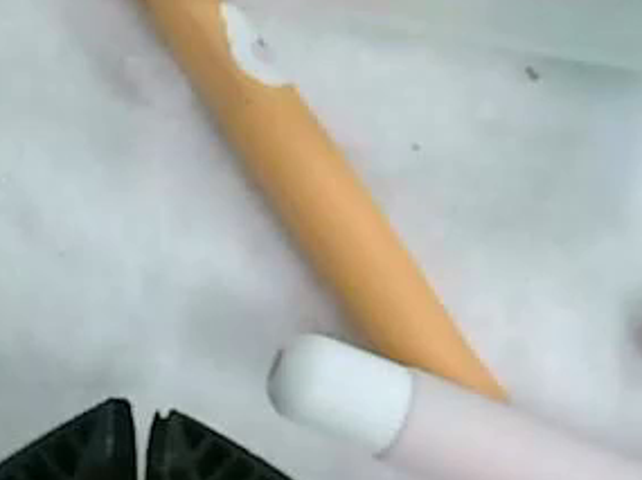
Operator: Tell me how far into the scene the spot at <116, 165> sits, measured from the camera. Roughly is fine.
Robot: approximately 160 mm
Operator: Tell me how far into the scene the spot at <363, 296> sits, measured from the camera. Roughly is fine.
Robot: approximately 155 mm
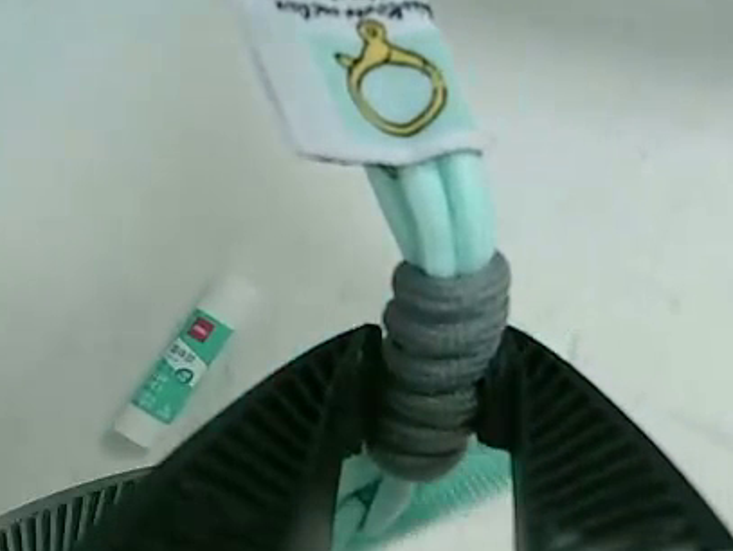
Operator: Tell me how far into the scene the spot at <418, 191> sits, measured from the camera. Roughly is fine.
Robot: approximately 119 mm
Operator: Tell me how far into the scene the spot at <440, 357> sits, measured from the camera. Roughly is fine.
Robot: approximately 130 mm
